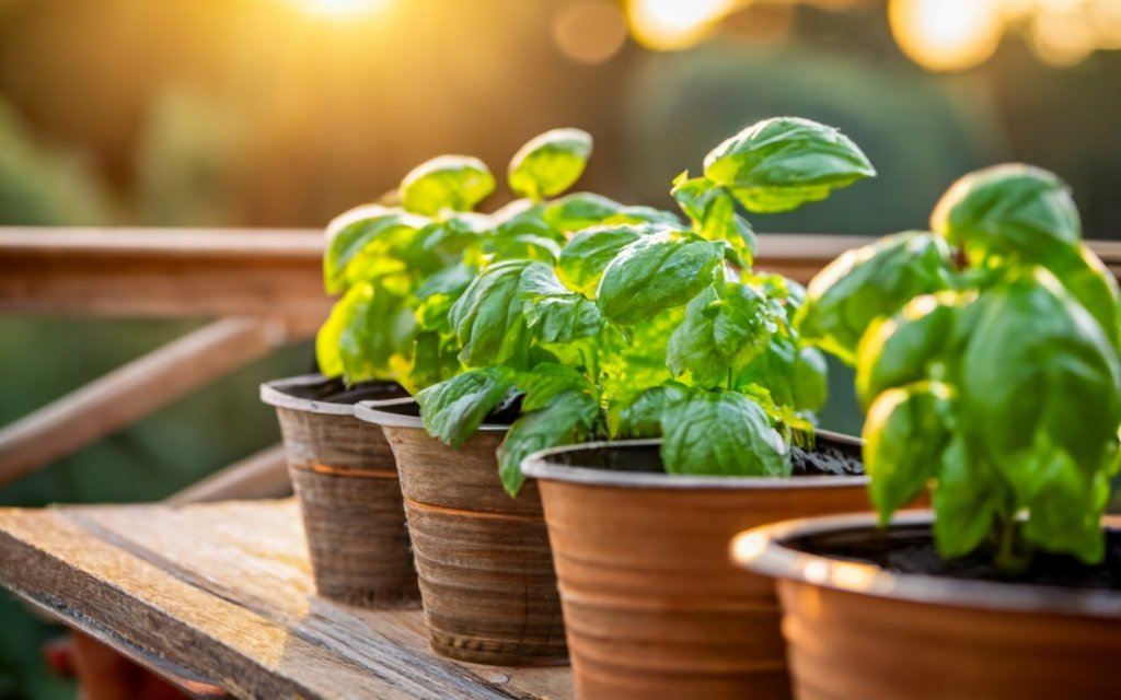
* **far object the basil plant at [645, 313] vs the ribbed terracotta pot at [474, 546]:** the ribbed terracotta pot
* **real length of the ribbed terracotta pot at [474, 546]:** 14.9 cm
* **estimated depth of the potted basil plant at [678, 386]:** 98.6 cm
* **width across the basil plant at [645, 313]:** 24.3 cm
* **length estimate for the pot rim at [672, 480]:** 14.1 cm
